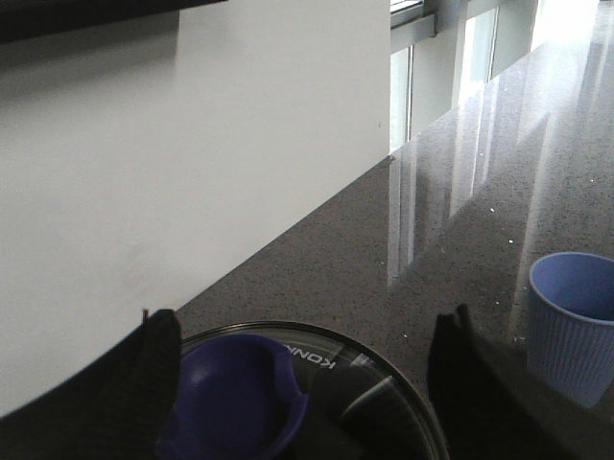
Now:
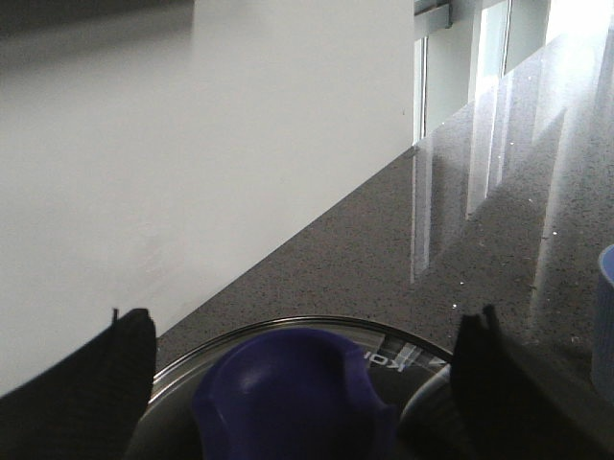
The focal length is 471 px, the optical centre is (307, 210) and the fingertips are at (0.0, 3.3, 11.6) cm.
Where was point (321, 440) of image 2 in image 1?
[250, 422]
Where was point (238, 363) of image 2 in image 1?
[192, 362]
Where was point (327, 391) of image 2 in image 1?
[260, 384]
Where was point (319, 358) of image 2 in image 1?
[257, 358]
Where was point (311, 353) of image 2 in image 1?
[250, 354]
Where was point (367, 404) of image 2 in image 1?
[289, 394]
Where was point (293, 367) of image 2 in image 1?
[235, 365]
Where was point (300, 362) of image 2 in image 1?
[242, 361]
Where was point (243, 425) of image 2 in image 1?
[190, 411]
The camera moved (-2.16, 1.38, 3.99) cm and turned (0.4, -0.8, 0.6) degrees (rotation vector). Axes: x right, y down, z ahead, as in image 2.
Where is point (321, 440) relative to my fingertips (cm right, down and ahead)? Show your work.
In image 1: (250, 422)
Lens distortion: small
Corrected for the turn = (250, 422) rotated by (-0.4, 0.8, -0.6) degrees = (259, 426)
Shift in x = 259 − 321 = -62 px
Pixels from centre = 259 − 307 = -48 px
Depth = (focal length × move right − pixels from centre × move ahead) ÷ shift = (471 × (-2.16) − (-48) × 3.99) ÷ (-62) = (-1017.36 − (-191.52)) ÷ (-62) = -825.84 ÷ (-62) = 13.3 cm
Right of the camera = (x − centre x) × depth ÷ focal length = (321 − 307) × 13.3 ÷ 471 = 0.4 cm
Down from the camera = (y − centre y) × depth ÷ focal length = (440 − 210) × 13.3 ÷ 471 = 6.5 cm
From the fingertips = (right, down, depth) − fingertips = (0.4, 6.5, 13.3) − (0.0, 3.3, 11.6) = (0.4, 3.2, 1.7) cm
If I closed now, would that point be between the fingertips? no
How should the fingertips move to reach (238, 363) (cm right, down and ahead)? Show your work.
In image 1: (192, 362)
Lens distortion: small
Corrected for the turn = (192, 362) rotated by (-0.4, 0.8, -0.6) degrees = (200, 366)
Shift in x = 200 − 238 = -38 px
Pixels from centre = 200 − 307 = -107 px
Depth = (focal length × move right − pixels from centre × move ahead) ÷ shift = (471 × (-2.16) − (-107) × 3.99) ÷ (-38) = (-1017.36 − (-426.93)) ÷ (-38) = -590.43 ÷ (-38) = 15.5 cm
Right of the camera = (x − centre x) × depth ÷ focal length = (238 − 307) × 15.5 ÷ 471 = -2.3 cm
Down from the camera = (y − centre y) × depth ÷ focal length = (363 − 210) × 15.5 ÷ 471 = 5.0 cm
From the fingertips = (right, down, depth) − fingertips = (-2.3, 5.0, 15.5) − (0.0, 3.3, 11.6) = (-2.3, 1.7, 3.9) cm
If I closed now, would that point be between the fingertips? no
